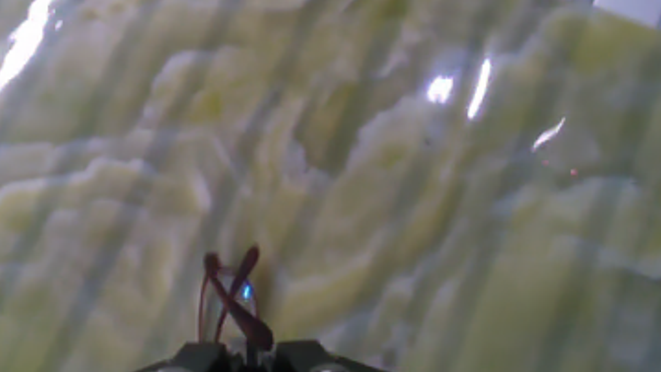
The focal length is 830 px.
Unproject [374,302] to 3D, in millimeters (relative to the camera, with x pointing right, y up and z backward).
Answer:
(19, -52, -378)

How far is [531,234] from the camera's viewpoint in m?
0.381

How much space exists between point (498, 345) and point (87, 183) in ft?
0.663

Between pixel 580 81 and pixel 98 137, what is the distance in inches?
9.07

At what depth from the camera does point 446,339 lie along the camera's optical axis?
0.373m

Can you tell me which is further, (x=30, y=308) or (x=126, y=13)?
(x=126, y=13)

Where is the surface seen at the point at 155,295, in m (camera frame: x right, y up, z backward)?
(-0.080, -0.050, -0.382)

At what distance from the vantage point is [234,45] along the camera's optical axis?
0.405 metres

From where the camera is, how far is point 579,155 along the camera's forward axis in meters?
0.386

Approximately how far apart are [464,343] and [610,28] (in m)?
0.162

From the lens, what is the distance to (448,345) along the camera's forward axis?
37.3cm

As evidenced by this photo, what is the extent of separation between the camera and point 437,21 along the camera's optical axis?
40.3cm

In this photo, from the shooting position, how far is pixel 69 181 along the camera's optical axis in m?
0.395

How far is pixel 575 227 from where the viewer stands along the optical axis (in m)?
0.380

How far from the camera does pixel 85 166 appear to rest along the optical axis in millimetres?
396

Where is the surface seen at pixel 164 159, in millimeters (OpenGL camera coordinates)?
(-80, 13, -395)

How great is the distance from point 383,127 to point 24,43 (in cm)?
18.7

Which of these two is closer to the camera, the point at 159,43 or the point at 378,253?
the point at 378,253

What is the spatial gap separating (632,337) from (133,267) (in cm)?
22.1

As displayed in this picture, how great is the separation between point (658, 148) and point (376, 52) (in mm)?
133
